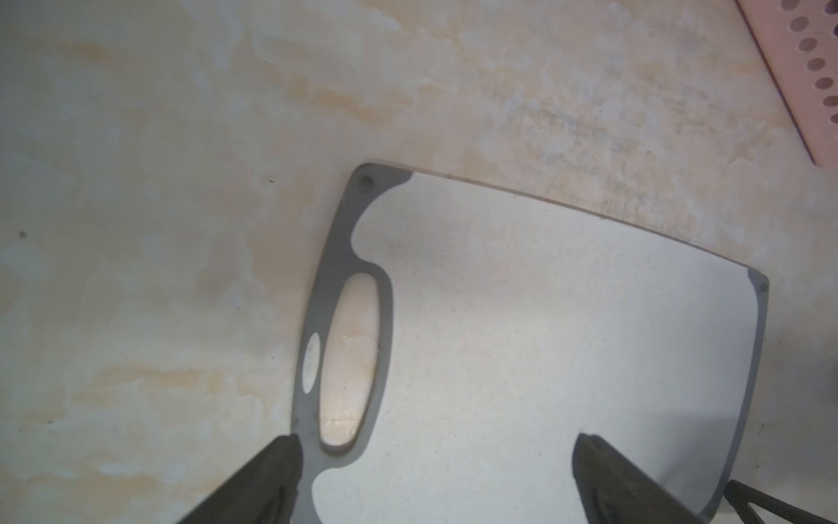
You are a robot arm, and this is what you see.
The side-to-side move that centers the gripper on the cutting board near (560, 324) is 8.3 cm right.
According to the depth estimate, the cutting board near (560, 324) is 18.4 cm from the camera.
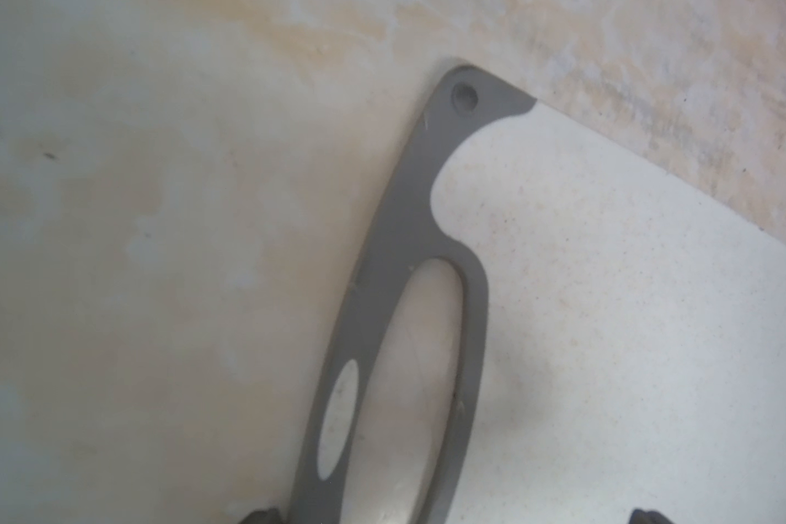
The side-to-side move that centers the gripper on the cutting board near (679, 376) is 9.3 cm right.
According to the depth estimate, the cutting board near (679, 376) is 14.4 cm from the camera.
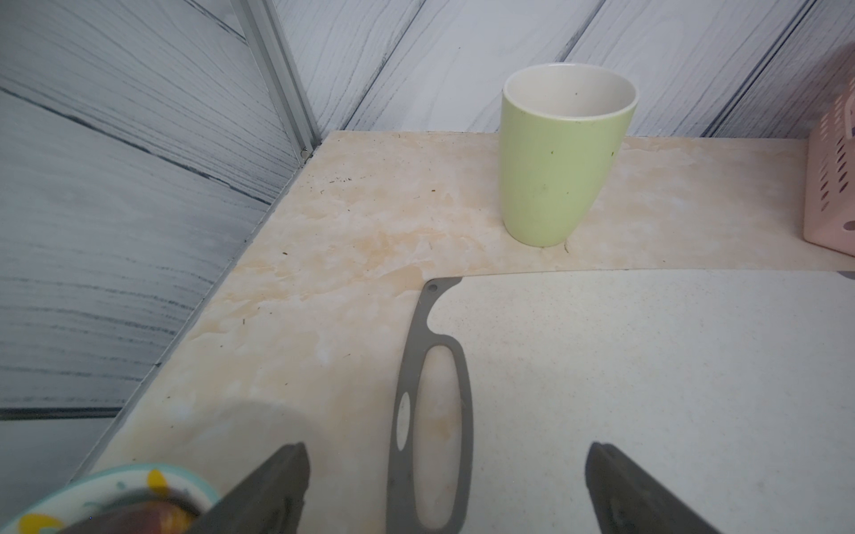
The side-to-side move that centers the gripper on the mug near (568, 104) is 9.2 cm right.
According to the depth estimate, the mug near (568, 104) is 20.8 cm from the camera.
